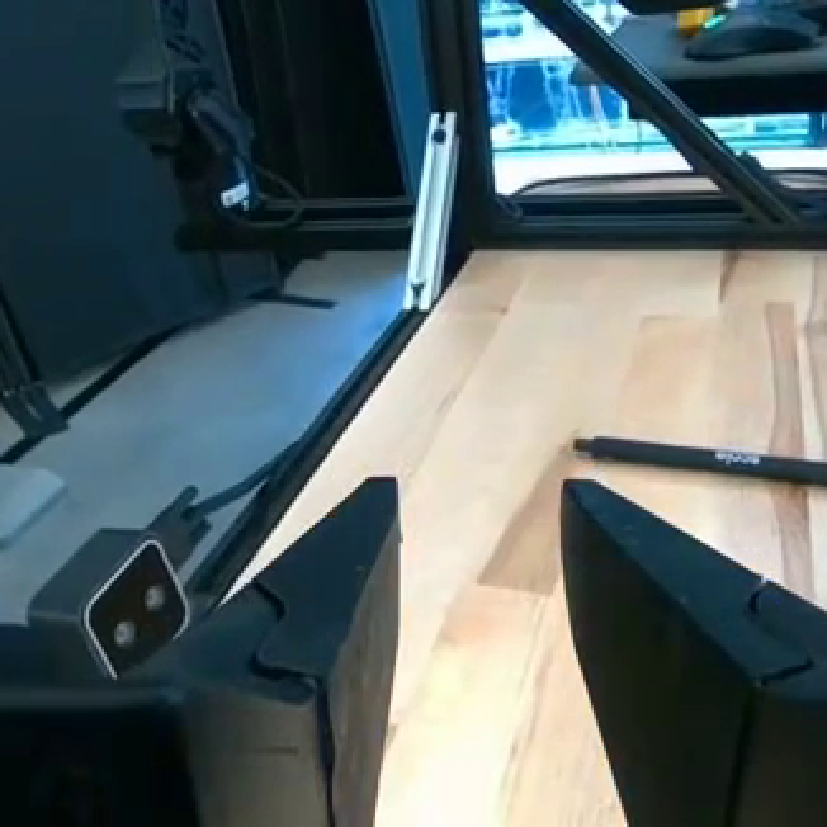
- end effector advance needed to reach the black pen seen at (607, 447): 25.9cm
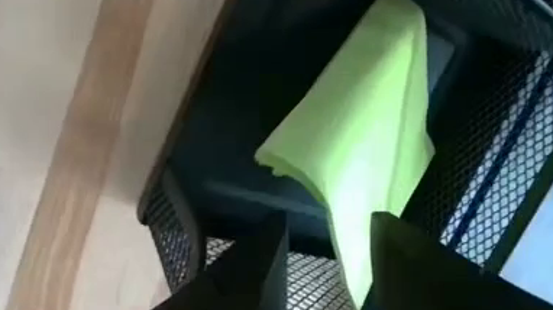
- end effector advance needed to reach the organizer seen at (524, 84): 7.6cm
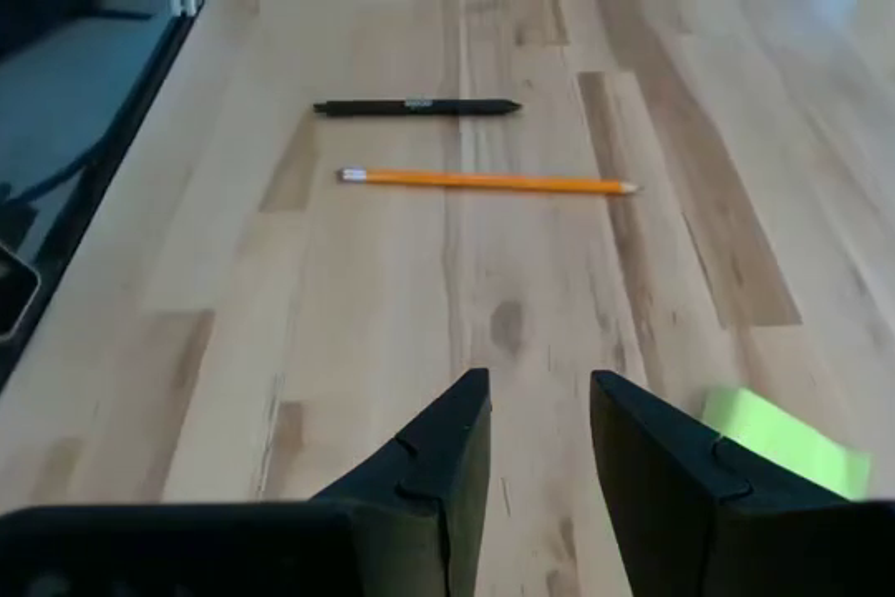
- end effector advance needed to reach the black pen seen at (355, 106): 30.4cm
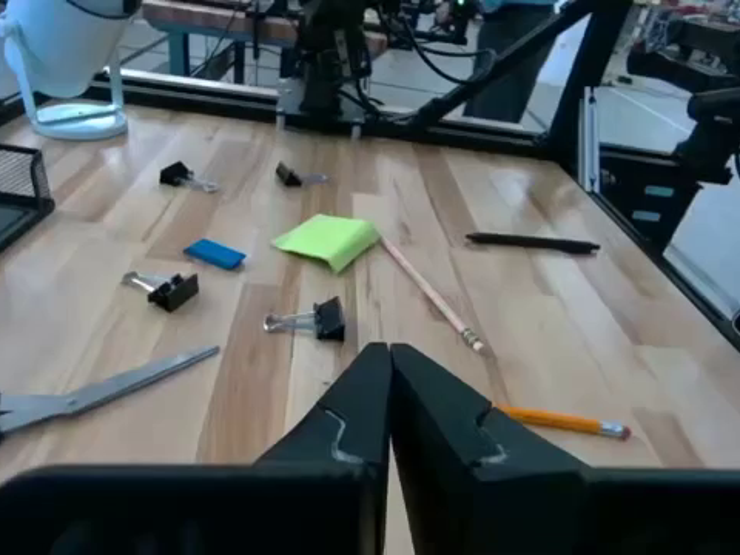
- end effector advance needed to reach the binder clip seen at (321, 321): 22.8cm
